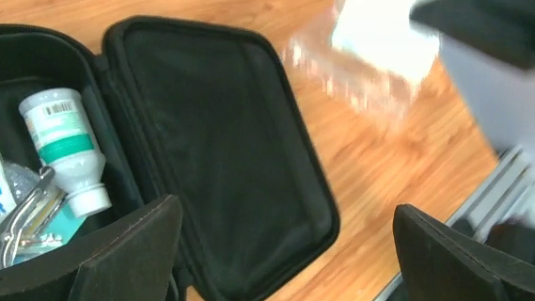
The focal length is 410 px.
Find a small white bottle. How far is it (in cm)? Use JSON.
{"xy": [52, 108], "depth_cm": 30.9}
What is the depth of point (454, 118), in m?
0.64
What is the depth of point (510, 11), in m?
0.23
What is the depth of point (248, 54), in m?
0.43
